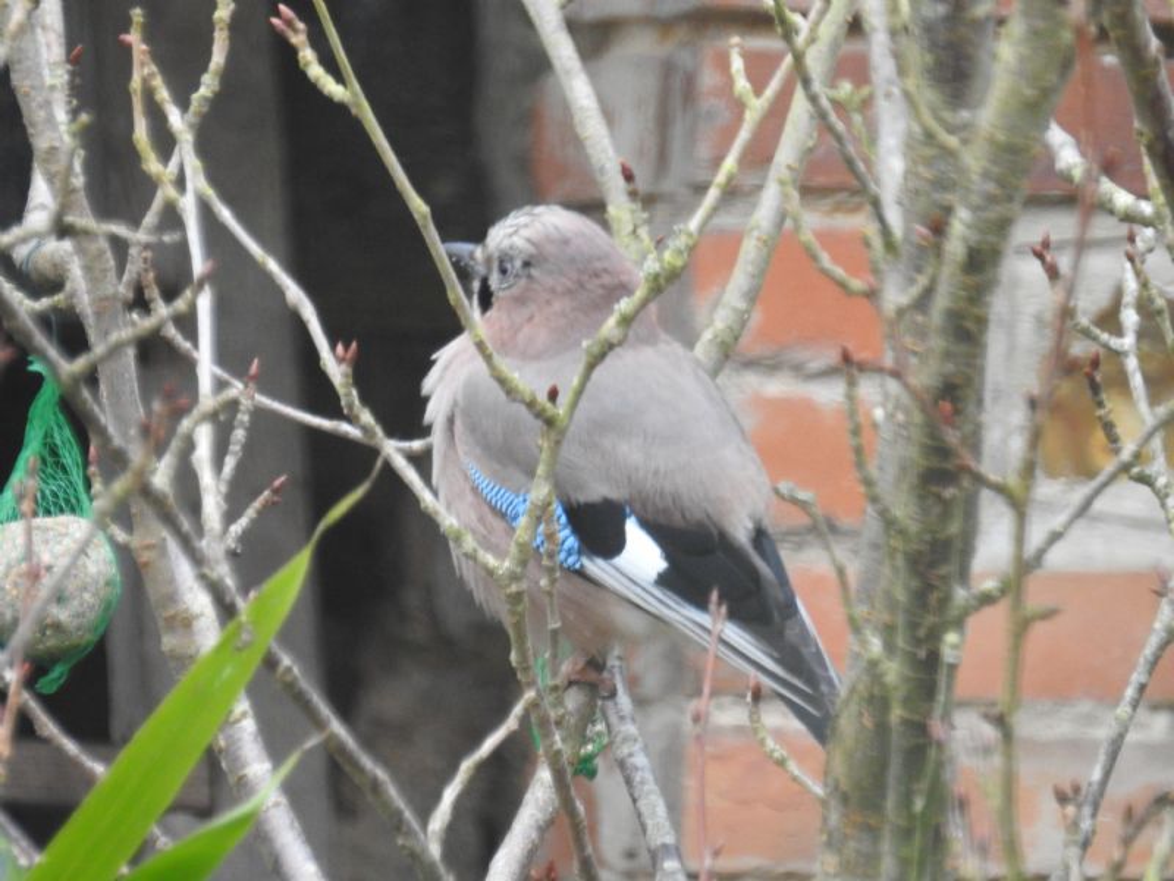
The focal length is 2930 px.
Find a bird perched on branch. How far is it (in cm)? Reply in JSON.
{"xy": [614, 461], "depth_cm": 135.0}
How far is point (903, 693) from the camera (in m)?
0.876
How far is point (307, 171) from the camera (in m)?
1.536
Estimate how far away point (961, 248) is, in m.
0.849
